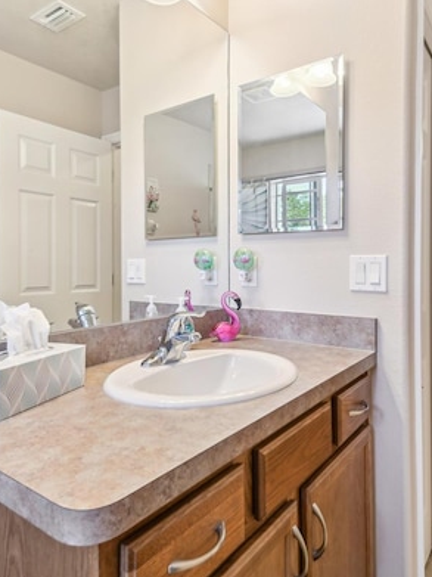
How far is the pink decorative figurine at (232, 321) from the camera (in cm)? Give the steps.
Edges: (234, 291), (222, 342)
True size: about 18.4 cm
Size in the image = sqrt((234 - 222)^2 + (342 - 291)^2) = 52 px
Focal length: about 420 px
Distance = focal length * true size / size in the image = 420 * 18.4 / 52 = 148.6 cm
